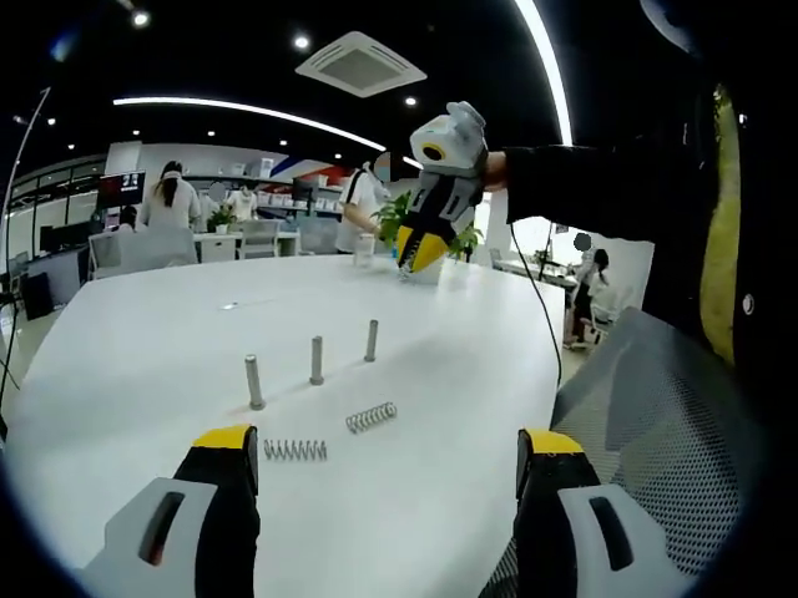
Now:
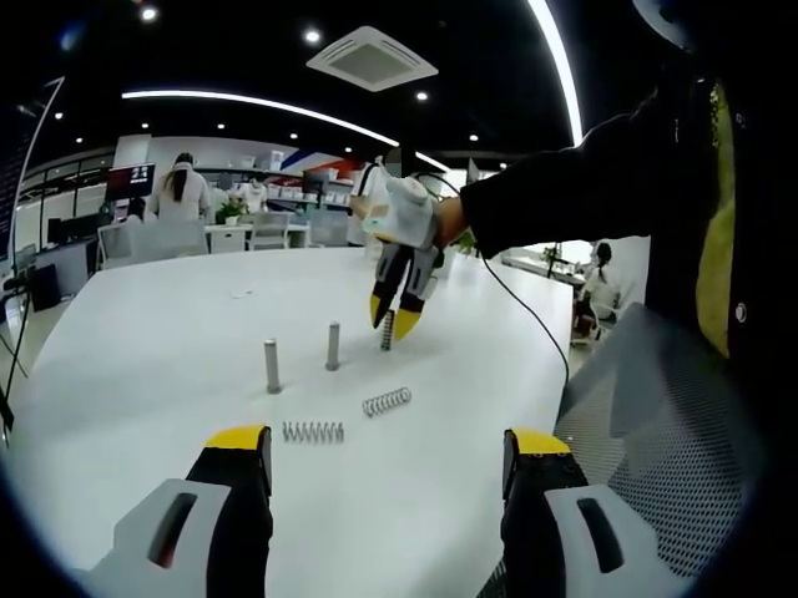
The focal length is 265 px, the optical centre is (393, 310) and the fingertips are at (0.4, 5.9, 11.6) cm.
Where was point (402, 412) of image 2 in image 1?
[388, 427]
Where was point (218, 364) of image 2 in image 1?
[202, 379]
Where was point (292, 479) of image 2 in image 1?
[276, 496]
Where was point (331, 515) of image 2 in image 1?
[314, 532]
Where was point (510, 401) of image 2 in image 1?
[502, 410]
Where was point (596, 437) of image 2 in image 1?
[592, 446]
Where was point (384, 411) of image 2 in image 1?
[369, 427]
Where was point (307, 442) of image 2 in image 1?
[289, 461]
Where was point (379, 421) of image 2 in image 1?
[364, 437]
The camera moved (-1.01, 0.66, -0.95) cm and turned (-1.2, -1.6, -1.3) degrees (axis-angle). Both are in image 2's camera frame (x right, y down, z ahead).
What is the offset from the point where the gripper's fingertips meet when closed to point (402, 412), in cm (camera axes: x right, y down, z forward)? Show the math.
In image 1: (388, 427)
Lens distortion: small
With the camera's turn undone = (388, 427) rotated by (1.2, 1.6, 1.3) degrees = (393, 420)
Parallax in x = 393 - 402 = -9 px, too small to triangulate
Depth by eye ≈ 25.2 cm
Right of the camera ≈ 0.9 cm
Down from the camera ≈ 10.3 cm
From the fingertips = (right, down, depth) - fingertips = (0.9, 10.3, 25.2) - (0.4, 5.9, 11.6) = (0.5, 4.4, 13.6) cm
Would closing now pinch that exact spot? no
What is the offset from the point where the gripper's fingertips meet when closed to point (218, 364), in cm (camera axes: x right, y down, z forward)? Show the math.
In image 1: (202, 379)
Lens distortion: too large to triangulate
Depth by eye ≈ 26.4 cm
Right of the camera ≈ -21.1 cm
Down from the camera ≈ 6.6 cm
From the fingertips = (right, down, depth) - fingertips = (-21.1, 6.6, 26.4) - (0.4, 5.9, 11.6) = (-21.5, 0.7, 14.8) cm
Would closing now pinch that exact spot? no
